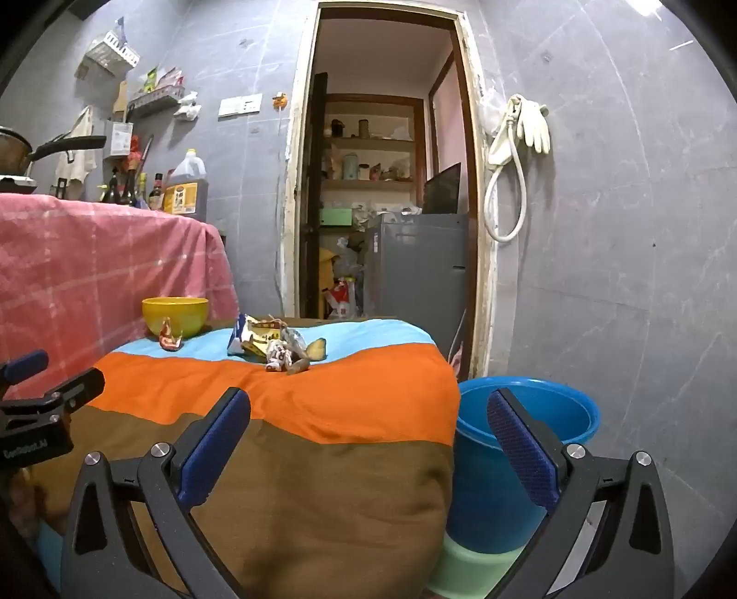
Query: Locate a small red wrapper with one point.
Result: (171, 337)
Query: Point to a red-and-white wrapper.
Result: (277, 356)
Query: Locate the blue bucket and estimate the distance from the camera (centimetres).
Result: (487, 484), 32 cm
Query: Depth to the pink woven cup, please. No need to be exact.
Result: I can't see the pink woven cup here.
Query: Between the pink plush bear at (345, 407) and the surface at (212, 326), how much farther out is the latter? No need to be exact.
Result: I can't see the pink plush bear here.
